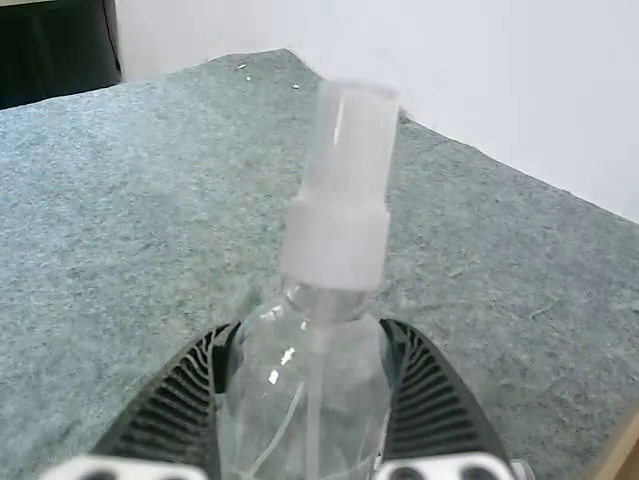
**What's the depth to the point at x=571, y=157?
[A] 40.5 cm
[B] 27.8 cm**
A

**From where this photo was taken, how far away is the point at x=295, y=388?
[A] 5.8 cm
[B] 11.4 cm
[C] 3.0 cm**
B

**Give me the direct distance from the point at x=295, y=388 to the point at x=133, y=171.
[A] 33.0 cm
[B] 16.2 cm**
A

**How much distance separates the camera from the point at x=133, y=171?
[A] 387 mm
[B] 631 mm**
A

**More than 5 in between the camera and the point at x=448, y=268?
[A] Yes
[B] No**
A

